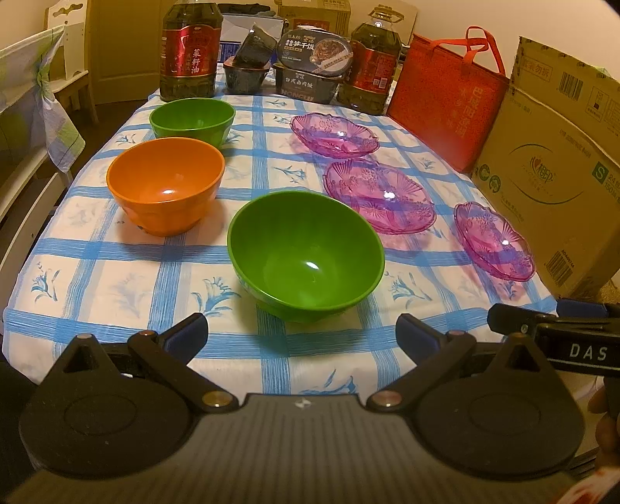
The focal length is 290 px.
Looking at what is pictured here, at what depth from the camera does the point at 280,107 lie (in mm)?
697

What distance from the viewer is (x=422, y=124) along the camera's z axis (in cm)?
71.2

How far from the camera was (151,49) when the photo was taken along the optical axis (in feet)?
4.872

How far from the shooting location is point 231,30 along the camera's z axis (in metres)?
0.910

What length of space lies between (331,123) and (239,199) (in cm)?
33.0

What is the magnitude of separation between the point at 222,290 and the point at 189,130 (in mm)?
251

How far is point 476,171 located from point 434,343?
69.7 centimetres

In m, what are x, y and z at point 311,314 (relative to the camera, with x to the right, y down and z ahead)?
(0.007, 0.057, 0.238)

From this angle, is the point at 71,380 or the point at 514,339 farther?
the point at 514,339

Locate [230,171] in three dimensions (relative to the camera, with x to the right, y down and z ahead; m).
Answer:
(-0.118, -0.122, 0.456)

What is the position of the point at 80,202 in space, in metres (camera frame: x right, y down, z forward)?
(-0.341, -0.067, 0.347)

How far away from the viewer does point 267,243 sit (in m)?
0.324

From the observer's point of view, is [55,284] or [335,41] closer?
[55,284]

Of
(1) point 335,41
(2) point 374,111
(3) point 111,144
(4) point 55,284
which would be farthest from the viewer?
(2) point 374,111

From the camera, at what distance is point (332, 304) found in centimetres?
30.3

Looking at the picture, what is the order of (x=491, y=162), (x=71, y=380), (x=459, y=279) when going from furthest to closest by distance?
(x=491, y=162) > (x=459, y=279) > (x=71, y=380)

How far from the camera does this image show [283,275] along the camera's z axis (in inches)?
12.75

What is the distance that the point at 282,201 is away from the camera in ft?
1.049

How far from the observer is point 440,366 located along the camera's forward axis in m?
0.071

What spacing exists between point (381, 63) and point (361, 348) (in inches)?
30.19

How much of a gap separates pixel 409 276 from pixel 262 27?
1109 mm

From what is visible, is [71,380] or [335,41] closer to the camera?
[71,380]

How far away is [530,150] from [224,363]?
656 mm
